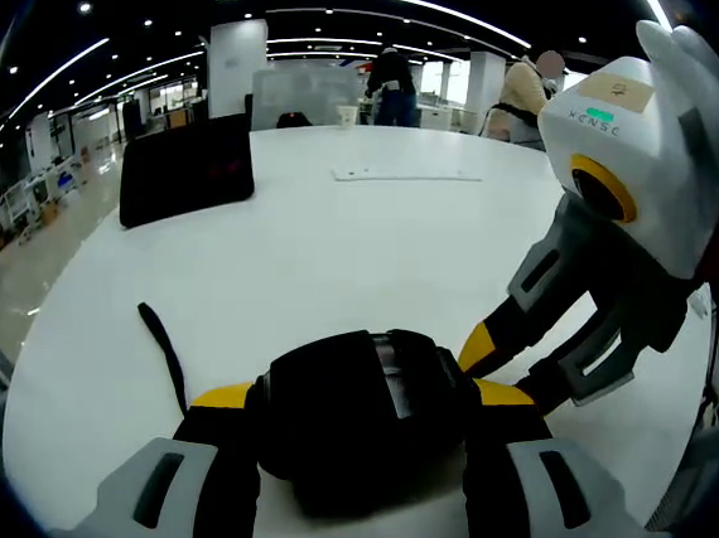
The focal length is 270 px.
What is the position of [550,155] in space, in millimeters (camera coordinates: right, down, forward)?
(72, -43, 76)

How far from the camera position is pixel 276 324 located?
0.197m

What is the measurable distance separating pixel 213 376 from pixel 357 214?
252 mm

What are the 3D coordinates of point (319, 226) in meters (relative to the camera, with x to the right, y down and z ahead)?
(-0.047, -0.050, 0.311)

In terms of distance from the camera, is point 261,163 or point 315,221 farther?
point 261,163

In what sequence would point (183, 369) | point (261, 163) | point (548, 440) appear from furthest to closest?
point (261, 163) > point (183, 369) > point (548, 440)

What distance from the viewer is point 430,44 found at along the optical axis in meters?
4.695

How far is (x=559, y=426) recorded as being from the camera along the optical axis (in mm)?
125

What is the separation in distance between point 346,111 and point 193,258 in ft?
2.528

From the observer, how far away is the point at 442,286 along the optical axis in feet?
0.782

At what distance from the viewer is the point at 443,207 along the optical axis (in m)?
0.372

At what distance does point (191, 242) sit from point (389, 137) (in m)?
0.675

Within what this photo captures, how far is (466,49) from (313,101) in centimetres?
637.1

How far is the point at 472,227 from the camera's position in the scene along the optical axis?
33.0cm

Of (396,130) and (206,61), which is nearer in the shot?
(396,130)

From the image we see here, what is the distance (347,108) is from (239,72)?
14.355 feet

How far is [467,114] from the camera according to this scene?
4.743 meters

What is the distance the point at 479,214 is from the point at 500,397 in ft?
1.103

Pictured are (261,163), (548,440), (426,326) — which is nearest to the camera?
(548,440)

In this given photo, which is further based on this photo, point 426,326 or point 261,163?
point 261,163

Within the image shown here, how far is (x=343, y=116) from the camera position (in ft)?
2.654

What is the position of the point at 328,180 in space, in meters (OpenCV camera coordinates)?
(-0.052, -0.147, 0.428)

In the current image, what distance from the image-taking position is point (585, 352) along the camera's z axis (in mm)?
78
